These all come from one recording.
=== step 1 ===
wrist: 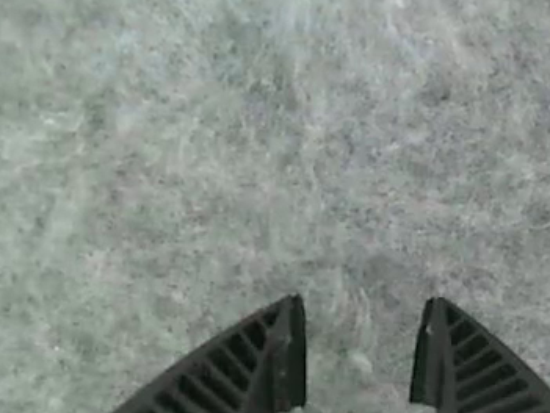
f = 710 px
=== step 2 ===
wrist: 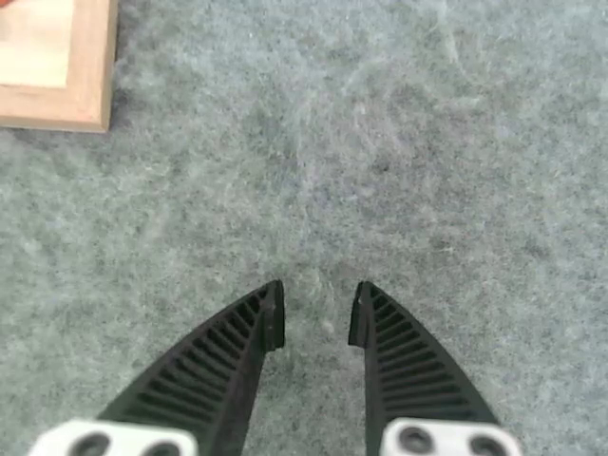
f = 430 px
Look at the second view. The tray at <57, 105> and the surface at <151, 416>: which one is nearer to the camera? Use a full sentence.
Between the tray at <57, 105> and the surface at <151, 416>, the one that comes first in depth is the surface at <151, 416>.
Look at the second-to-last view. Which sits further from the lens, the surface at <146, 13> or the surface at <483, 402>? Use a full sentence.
Between the surface at <483, 402> and the surface at <146, 13>, the more distant from the lens is the surface at <146, 13>.
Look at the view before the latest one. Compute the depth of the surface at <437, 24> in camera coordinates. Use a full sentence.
Along the camera's viewing axis, the surface at <437, 24> is 15.1 cm out.
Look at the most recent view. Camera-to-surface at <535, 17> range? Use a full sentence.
The distance from the camera to the surface at <535, 17> is 17.0 cm.
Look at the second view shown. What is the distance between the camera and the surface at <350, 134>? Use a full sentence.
From the lens, the surface at <350, 134> is about 15.2 cm away.
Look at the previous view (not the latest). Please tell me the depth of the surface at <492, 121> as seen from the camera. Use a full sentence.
The z-distance from the camera to the surface at <492, 121> is 15.0 cm.
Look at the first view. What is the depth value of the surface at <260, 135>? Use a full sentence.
Relative to the camera, the surface at <260, 135> sits at a depth of 14.5 cm.
